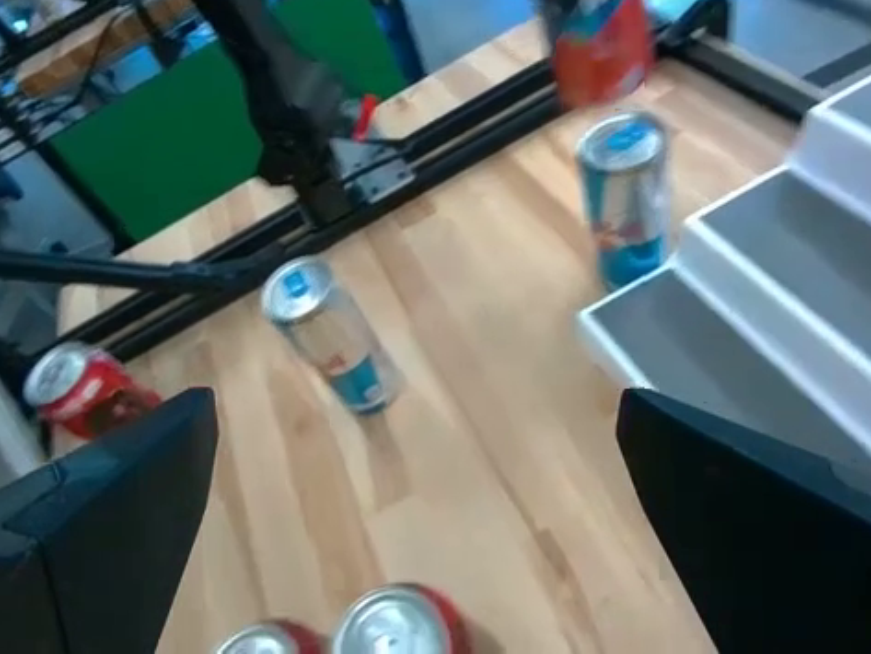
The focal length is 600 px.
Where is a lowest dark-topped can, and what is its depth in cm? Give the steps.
Location: (402, 619)
Edge pixels: (343, 618), (461, 618)
Apparent span = 461 - 343 = 118 px
Real span ≈ 5.3 cm
Depth = focal length * real span / apparent span = 600 * 5.3 / 118 = 26.9 cm
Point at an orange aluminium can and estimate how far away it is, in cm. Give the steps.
Location: (614, 54)
Edge pixels: (551, 51), (649, 33)
Apparent span = sqrt((649 - 551)^2 + (51 - 33)^2) = 100 px
Real span ≈ 6.2 cm
Depth = focal length * real span / apparent span = 600 * 6.2 / 100 = 37.2 cm
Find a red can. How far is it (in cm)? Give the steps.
Location: (87, 397)
Edge pixels: (61, 425), (115, 362)
Apparent span = sqrt((115 - 61)^2 + (425 - 362)^2) = 83 px
Real span ≈ 6.0 cm
Depth = focal length * real span / apparent span = 600 * 6.0 / 83 = 43.4 cm
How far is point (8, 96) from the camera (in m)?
1.49
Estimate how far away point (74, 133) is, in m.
1.44
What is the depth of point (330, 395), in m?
0.50
